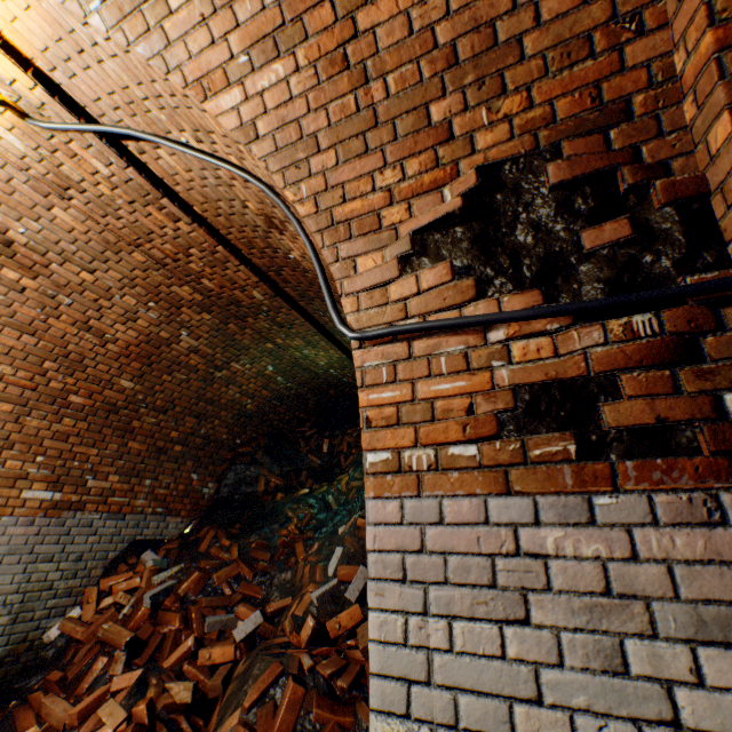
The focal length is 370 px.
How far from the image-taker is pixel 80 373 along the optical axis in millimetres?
4383

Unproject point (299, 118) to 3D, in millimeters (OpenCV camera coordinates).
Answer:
(-333, -1234, 1823)

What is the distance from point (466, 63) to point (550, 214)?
2.44 ft

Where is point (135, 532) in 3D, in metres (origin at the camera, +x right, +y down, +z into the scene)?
(-3.17, 2.29, 5.04)

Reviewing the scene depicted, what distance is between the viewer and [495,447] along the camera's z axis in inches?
51.0

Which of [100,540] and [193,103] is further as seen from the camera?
[100,540]

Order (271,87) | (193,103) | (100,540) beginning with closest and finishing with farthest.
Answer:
1. (271,87)
2. (193,103)
3. (100,540)

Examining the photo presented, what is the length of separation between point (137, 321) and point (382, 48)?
13.7 ft

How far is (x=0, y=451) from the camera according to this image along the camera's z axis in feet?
12.7

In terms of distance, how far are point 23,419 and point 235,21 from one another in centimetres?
448

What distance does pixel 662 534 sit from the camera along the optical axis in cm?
104

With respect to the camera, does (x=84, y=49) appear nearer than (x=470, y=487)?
No

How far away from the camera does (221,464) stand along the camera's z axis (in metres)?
6.45

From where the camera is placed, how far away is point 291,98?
181 cm

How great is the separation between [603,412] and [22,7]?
3.50 m

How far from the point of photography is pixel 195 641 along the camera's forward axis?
3.46 meters

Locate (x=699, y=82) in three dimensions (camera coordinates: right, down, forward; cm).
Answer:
(107, -91, 117)

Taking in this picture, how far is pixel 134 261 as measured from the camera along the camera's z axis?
155 inches

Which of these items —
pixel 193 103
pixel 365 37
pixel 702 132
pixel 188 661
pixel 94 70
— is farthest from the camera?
pixel 188 661

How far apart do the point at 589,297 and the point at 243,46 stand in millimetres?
1986

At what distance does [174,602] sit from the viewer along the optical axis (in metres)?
3.83

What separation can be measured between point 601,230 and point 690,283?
34 cm

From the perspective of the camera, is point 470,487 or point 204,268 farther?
point 204,268
